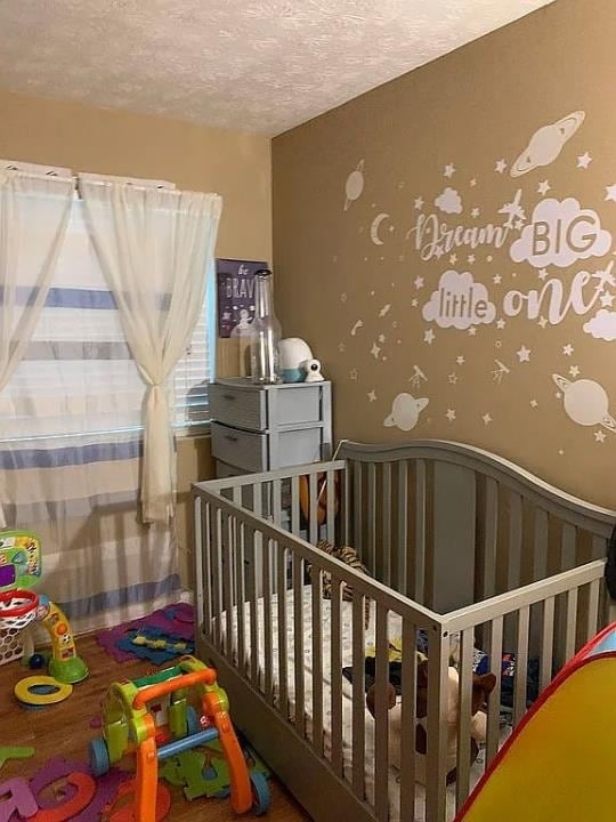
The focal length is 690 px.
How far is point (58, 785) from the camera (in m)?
2.104
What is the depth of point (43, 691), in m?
2.564
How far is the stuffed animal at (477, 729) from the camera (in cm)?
166.1
